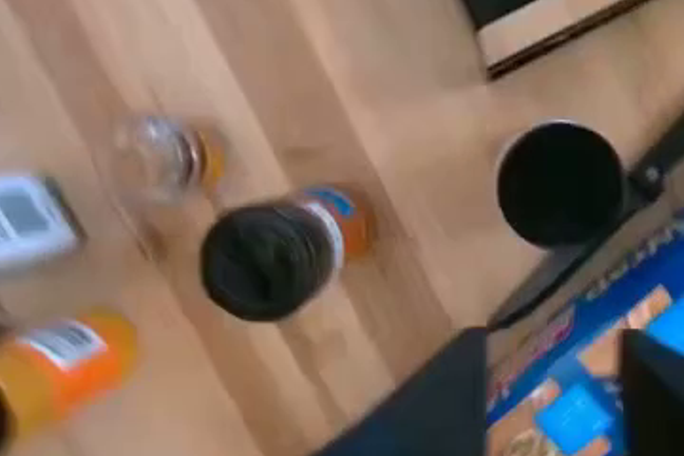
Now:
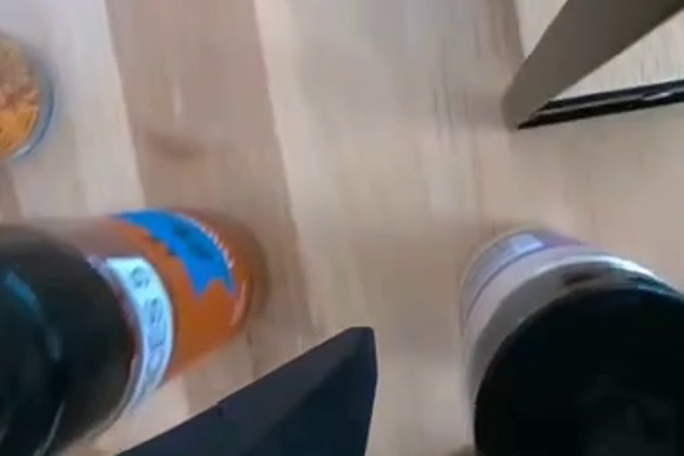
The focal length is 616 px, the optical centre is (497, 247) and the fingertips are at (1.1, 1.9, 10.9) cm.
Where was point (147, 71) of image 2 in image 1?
[272, 117]
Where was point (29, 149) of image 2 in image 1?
[224, 176]
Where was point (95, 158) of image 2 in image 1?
[258, 172]
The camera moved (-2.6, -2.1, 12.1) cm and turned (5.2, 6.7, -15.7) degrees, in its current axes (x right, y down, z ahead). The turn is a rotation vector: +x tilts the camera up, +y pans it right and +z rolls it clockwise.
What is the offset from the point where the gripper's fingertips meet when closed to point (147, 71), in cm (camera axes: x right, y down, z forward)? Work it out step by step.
Same point in image 1: (272, 117)
Lens distortion: small
Corrected for the turn = (272, 117) rotated by (-5.2, -6.7, 15.7) degrees = (231, 102)
Shift in x = 231 − 147 = 84 px
Pixels from centre = 231 − 497 = -266 px
Depth = (focal length × move right − pixels from centre × move ahead) ÷ shift = (616 × (-2.6) − (-266) × 12.1) ÷ 84 = (-1601.6 − (-3218.6)) ÷ 84 = 1617 ÷ 84 = 19.2 cm
Right of the camera ≈ -11.0 cm
Down from the camera ≈ -5.6 cm
From the fingertips = (right, down, depth) − fingertips = (-11.0, -5.6, 19.2) − (1.1, 1.9, 10.9) = (-12.1, -7.5, 8.3) cm
Between the fingers? no
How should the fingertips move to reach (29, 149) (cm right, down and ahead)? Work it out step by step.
Same point in image 1: (224, 176)
Lens distortion: small
Corrected for the turn = (224, 176) rotated by (-5.2, -6.7, 15.7) degrees = (161, 145)
Shift in x = 161 − 29 = 132 px
Pixels from centre = 161 − 497 = -336 px
Depth = (focal length × move right − pixels from centre × move ahead) ÷ shift = (616 × (-2.6) − (-336) × 12.1) ÷ 132 = (-1601.6 − (-4065.6)) ÷ 132 = 2464 ÷ 132 = 18.7 cm
Right of the camera ≈ -14.4 cm
Down from the camera ≈ -3.0 cm
From the fingertips = (right, down, depth) − fingertips = (-14.4, -3.0, 18.7) − (1.1, 1.9, 10.9) = (-15.5, -4.9, 7.8) cm
Between the fingers? no
